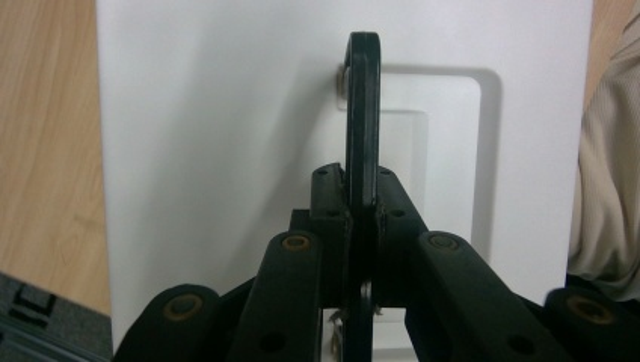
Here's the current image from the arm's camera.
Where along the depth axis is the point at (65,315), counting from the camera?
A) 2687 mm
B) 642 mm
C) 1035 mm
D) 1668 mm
C)

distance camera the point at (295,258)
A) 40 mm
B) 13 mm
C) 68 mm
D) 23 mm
C)

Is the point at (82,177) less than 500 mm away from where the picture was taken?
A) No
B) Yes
B)

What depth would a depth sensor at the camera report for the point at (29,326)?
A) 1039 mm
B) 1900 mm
A)

